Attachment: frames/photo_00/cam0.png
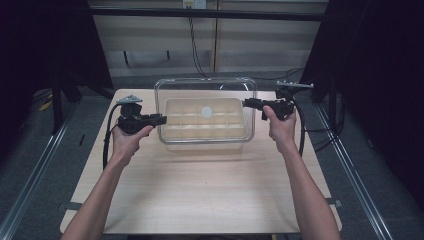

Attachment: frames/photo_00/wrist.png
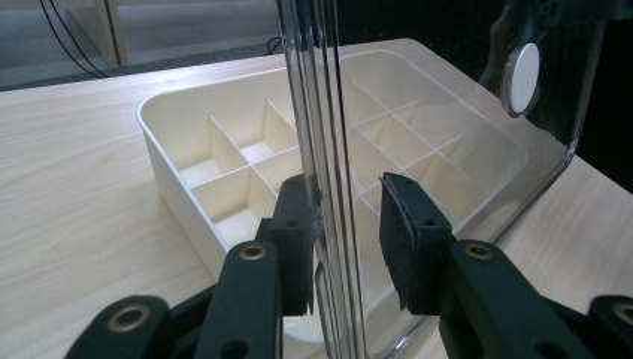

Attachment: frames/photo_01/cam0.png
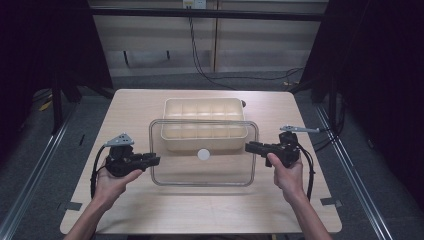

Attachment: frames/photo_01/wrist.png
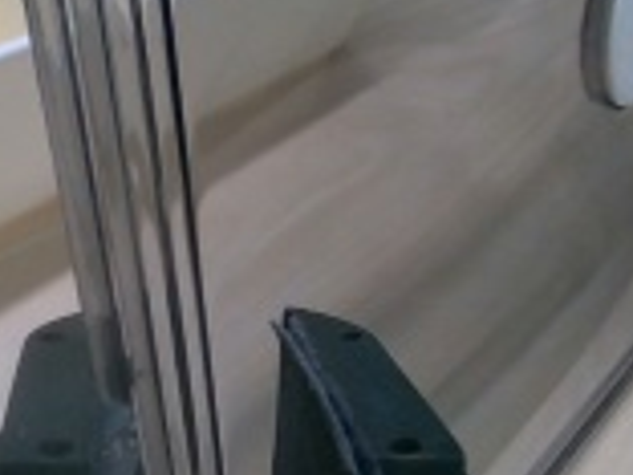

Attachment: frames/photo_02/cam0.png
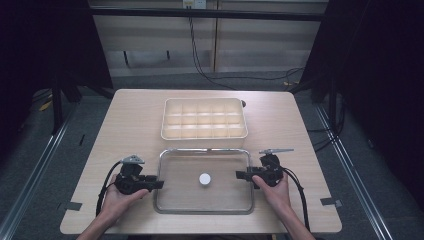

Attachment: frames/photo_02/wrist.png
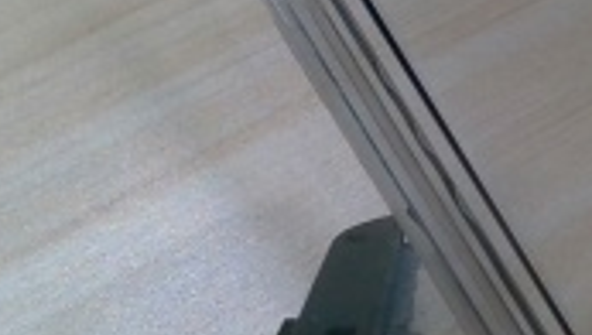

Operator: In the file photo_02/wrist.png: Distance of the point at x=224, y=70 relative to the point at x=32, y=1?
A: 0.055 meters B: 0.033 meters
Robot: B
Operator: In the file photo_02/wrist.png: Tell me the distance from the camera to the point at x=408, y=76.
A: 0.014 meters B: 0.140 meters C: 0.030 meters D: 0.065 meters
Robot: B
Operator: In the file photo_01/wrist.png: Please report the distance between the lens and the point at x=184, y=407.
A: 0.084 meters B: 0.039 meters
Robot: A
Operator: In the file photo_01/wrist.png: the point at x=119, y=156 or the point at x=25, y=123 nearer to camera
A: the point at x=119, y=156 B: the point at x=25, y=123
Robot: A
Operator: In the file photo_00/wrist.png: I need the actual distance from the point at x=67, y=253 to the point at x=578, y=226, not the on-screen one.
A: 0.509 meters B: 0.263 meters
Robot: A
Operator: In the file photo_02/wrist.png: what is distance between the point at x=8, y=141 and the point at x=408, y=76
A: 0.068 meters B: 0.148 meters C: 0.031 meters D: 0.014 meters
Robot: A
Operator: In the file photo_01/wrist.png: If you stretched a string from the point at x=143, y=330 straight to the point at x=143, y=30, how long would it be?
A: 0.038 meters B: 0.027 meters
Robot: B
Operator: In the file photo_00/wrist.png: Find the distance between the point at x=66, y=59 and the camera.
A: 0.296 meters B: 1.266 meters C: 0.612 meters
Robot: B
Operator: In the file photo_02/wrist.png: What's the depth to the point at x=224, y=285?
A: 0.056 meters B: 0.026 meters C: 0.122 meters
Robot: C
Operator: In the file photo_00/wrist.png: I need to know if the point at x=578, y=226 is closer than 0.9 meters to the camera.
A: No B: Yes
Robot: B
